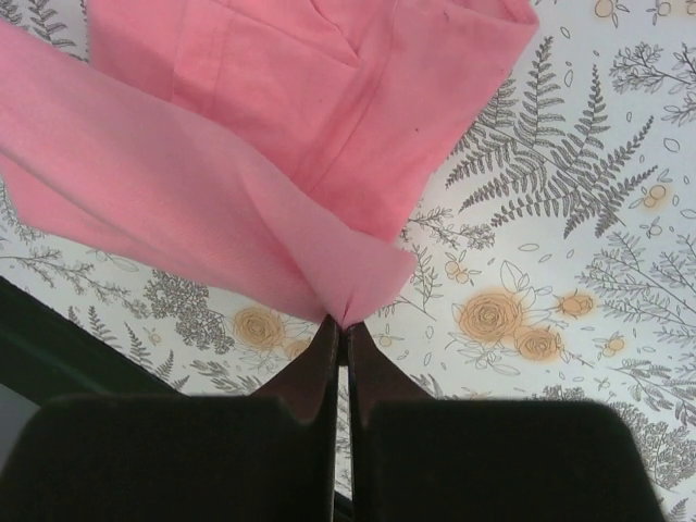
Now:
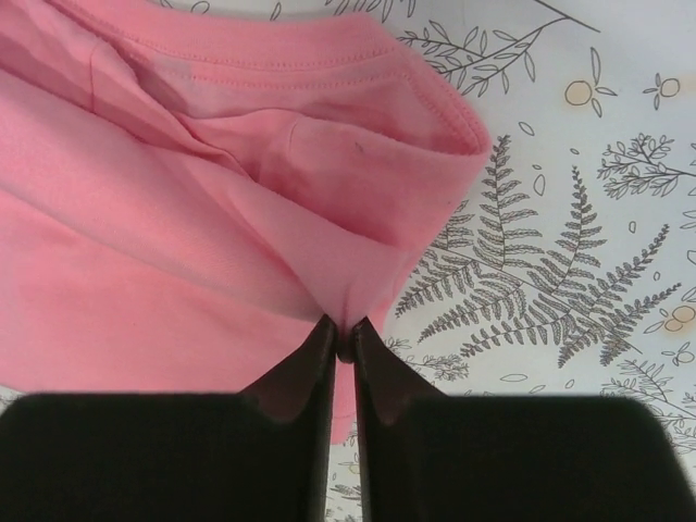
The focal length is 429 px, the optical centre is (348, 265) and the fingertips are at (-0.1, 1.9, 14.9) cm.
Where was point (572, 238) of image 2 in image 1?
[586, 124]
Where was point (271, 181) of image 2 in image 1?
[373, 48]
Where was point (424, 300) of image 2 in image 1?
[470, 173]
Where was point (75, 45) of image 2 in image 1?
out of view
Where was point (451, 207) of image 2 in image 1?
[503, 75]
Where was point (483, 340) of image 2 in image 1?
[510, 211]
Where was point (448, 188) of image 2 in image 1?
[503, 53]
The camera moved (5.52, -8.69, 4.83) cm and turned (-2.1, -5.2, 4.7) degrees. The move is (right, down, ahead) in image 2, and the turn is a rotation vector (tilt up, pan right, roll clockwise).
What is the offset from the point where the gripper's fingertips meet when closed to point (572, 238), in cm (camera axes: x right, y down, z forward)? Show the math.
Same point in image 1: (586, 124)
Lens distortion: small
Corrected for the turn = (586, 124) rotated by (2.1, 5.2, -4.7) degrees = (629, 76)
Shift in y = 76 − 238 = -162 px
Pixels from centre = 76 − 265 = -189 px
Depth = (focal length × move down − pixels from centre × move ahead) ÷ shift = (429 × (-8.69) − (-189) × 4.83) ÷ (-162) = (-3728.01 − (-912.87)) ÷ (-162) = -2815.14 ÷ (-162) = 17.4 cm
Right of the camera = (x − centre x) × depth ÷ focal length = (572 − 348) × 17.4 ÷ 429 = 9.1 cm
Down from the camera = (y − centre y) × depth ÷ focal length = (238 − 265) × 17.4 ÷ 429 = -1.1 cm
From the fingertips = (right, down, depth) − fingertips = (9.1, -1.1, 17.4) − (-0.1, 1.9, 14.9) = (9.2, -3.0, 2.5) cm
If I closed now, would that point be between the fingertips? no
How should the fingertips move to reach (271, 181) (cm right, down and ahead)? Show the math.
Same point in image 1: (373, 48)
Lens distortion: small
Corrected for the turn = (373, 48) rotated by (2.1, 5.2, -4.7) degrees = (394, 23)
Shift in y = 23 − 181 = -158 px
Pixels from centre = 23 − 265 = -242 px
Depth = (focal length × move down − pixels from centre × move ahead) ÷ shift = (429 × (-8.69) − (-242) × 4.83) ÷ (-158) = (-3728.01 − (-1168.86)) ÷ (-158) = -2559.15 ÷ (-158) = 16.2 cm
Right of the camera = (x − centre x) × depth ÷ focal length = (271 − 348) × 16.2 ÷ 429 = -2.9 cm
Down from the camera = (y − centre y) × depth ÷ focal length = (181 − 265) × 16.2 ÷ 429 = -3.2 cm
From the fingertips = (right, down, depth) − fingertips = (-2.9, -3.2, 16.2) − (-0.1, 1.9, 14.9) = (-2.8, -5.1, 1.3) cm
If I closed now, would that point be between the fingertips? no
